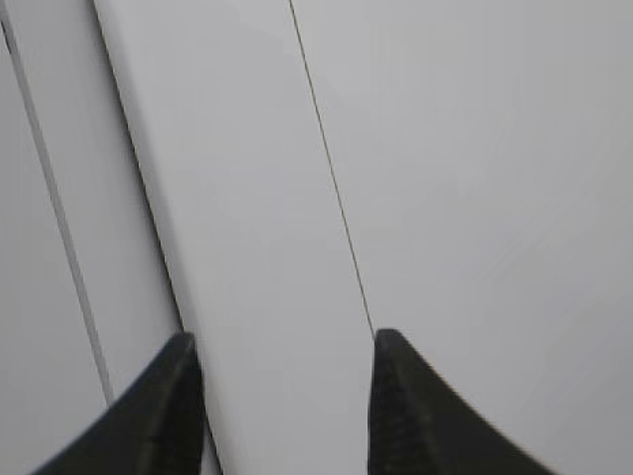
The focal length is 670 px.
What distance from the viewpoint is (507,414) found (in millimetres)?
534

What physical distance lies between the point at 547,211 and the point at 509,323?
0.298ft

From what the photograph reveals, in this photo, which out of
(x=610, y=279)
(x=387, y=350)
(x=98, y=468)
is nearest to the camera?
(x=98, y=468)

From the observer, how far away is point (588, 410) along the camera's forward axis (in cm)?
50.4

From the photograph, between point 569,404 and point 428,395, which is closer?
point 428,395

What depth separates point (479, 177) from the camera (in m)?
0.507

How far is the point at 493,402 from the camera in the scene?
1.764 feet

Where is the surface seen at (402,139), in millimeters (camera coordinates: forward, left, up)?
(526, -67, 77)

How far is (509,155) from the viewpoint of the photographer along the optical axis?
1.624ft

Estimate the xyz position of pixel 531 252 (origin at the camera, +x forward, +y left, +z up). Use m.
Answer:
(0.501, -0.158, -0.011)

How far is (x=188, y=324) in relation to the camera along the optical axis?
0.678 metres

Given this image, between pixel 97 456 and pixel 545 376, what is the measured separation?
48.6cm

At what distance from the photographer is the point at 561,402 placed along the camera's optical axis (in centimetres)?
51.3

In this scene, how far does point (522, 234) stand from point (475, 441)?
0.440m

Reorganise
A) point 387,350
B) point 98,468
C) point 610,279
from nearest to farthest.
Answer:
point 98,468 → point 387,350 → point 610,279

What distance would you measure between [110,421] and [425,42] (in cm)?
46.4

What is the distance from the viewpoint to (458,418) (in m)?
0.089

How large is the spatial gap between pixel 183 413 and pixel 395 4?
18.24 inches

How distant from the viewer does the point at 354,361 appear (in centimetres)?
61.0

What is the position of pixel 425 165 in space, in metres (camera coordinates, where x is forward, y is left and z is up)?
(0.523, -0.084, 0.056)

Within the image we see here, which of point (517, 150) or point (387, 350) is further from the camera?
point (517, 150)

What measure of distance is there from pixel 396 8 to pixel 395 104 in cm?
7.0

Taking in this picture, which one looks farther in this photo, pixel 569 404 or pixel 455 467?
pixel 569 404
